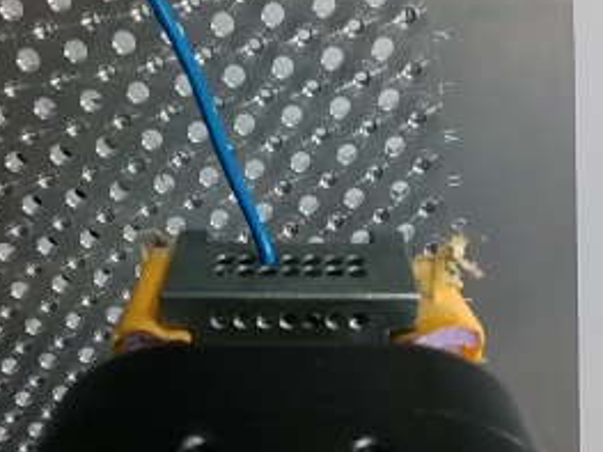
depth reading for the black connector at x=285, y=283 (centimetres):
11.6
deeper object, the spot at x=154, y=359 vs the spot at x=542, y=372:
spot at x=542, y=372
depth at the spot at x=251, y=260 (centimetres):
12.4
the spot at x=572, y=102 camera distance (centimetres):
28.0
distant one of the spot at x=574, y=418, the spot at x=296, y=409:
spot at x=574, y=418
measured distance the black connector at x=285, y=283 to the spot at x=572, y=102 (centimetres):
20.7
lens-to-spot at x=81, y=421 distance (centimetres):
7.7
